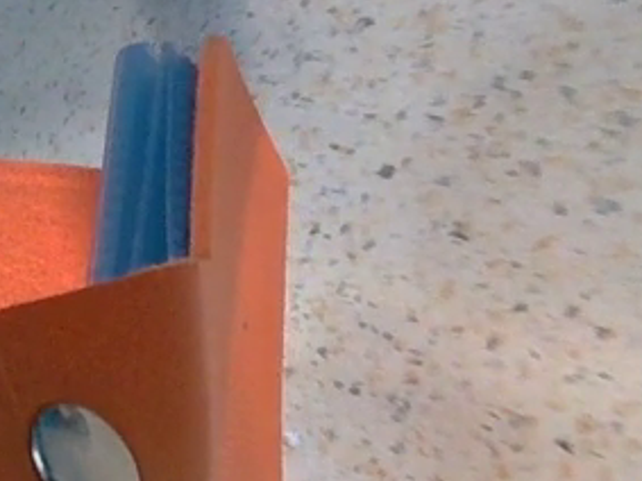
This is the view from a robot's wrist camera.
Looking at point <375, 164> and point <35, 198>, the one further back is point <375, 164>.
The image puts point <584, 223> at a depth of 6.4 inches.
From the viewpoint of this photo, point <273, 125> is 8.8 inches away.
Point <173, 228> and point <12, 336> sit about 1.5 inches from each other.
